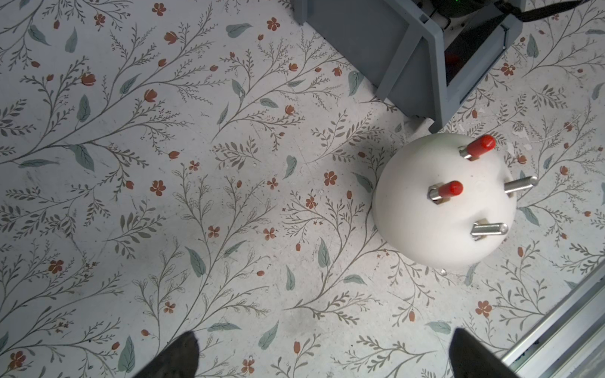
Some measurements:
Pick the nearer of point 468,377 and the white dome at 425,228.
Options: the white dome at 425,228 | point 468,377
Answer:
point 468,377
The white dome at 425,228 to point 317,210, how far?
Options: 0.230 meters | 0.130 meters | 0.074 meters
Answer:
0.130 meters
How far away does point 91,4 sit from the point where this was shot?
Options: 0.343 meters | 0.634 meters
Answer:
0.343 meters
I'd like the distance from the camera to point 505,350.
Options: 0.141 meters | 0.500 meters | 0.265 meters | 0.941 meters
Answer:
0.265 meters
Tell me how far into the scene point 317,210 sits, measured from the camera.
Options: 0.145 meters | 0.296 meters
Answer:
0.296 meters
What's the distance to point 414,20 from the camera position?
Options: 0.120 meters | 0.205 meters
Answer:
0.205 meters
